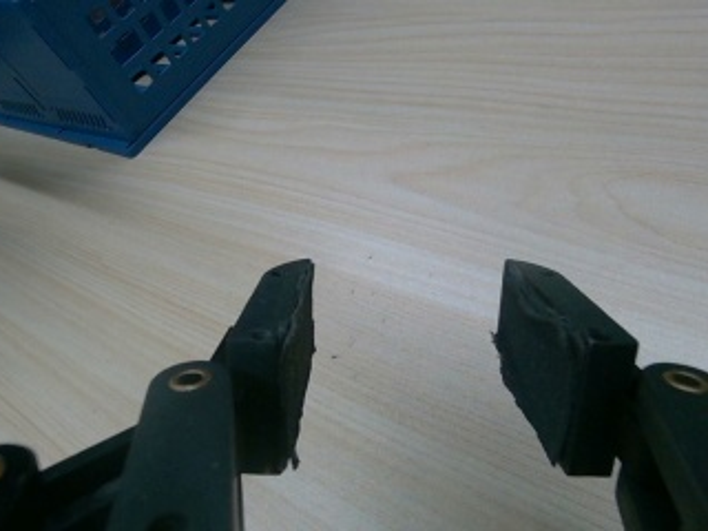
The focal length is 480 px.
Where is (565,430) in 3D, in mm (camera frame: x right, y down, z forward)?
(32, 25, 73)

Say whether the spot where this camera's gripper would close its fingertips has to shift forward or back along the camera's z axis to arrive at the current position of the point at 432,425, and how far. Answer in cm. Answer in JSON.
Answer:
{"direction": "forward", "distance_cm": 3.4}

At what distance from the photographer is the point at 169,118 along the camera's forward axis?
0.990ft

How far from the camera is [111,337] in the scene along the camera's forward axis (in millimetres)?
208

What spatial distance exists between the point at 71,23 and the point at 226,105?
0.09 meters

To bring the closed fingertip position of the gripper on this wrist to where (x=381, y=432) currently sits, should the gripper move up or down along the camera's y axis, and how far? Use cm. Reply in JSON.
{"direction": "down", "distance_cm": 4.6}

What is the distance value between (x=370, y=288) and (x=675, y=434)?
131 millimetres

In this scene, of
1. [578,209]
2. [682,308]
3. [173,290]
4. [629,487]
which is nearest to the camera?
[629,487]

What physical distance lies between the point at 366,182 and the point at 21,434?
174 mm

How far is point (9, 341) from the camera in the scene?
226mm

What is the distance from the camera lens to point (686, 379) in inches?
2.59

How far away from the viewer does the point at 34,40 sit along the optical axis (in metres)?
0.25

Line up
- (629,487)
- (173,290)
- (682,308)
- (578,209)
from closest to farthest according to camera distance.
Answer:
(629,487)
(682,308)
(578,209)
(173,290)

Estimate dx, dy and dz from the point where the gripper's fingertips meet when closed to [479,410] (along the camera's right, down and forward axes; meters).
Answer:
(0.027, 0.037, 0.032)

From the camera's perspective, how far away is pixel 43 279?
0.25 metres

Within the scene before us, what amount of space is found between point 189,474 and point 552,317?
5.6cm

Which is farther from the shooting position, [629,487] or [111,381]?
[111,381]

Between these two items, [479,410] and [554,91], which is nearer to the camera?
[479,410]

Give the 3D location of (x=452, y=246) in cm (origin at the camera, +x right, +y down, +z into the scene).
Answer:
(3.7, -0.7, 18.2)

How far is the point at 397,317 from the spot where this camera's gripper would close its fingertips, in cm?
6.1

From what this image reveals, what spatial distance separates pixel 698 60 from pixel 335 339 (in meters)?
0.19

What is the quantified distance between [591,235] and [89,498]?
0.16 meters

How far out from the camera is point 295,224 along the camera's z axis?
0.21 m

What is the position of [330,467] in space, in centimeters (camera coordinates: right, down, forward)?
(-0.7, 6.2, 14.8)

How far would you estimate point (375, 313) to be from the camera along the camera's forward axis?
176 millimetres

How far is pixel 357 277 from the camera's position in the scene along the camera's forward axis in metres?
0.19

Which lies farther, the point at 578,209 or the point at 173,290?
the point at 173,290
